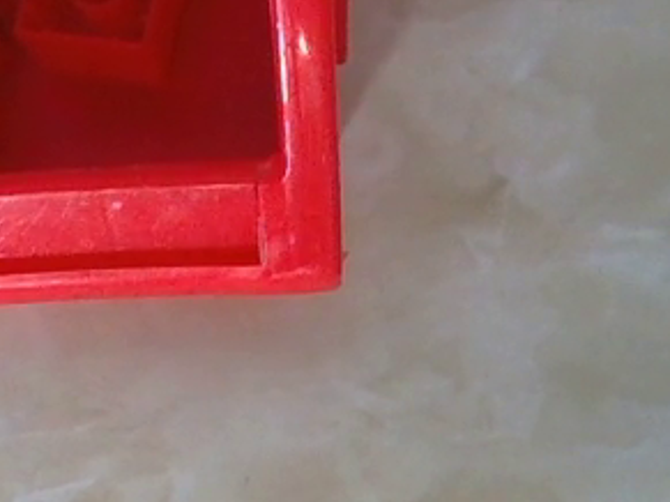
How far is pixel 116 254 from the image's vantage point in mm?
178

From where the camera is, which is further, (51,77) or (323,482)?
(51,77)

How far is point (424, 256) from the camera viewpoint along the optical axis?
21.2 cm

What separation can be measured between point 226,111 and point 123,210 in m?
0.053

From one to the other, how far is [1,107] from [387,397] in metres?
0.111

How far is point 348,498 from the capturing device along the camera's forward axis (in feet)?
0.641

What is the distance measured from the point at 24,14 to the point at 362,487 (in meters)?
0.130

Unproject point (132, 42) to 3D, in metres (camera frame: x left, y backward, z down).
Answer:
(0.046, -0.209, -0.047)

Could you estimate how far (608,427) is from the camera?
0.654ft

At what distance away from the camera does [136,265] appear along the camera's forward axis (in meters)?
0.177

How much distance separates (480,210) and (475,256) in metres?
0.011

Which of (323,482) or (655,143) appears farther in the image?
(655,143)

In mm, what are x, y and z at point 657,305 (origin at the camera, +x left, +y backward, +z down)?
(-70, -207, 12)

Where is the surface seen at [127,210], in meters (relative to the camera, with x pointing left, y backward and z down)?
(0.040, -0.173, -0.008)

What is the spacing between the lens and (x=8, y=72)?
211mm

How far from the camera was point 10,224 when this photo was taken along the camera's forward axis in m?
0.174

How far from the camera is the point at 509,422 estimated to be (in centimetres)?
20.0

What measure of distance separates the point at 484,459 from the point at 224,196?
0.081 metres

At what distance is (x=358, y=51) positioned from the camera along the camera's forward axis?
0.749 feet

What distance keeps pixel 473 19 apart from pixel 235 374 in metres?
0.103

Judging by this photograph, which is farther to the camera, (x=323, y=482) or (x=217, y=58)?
(x=217, y=58)
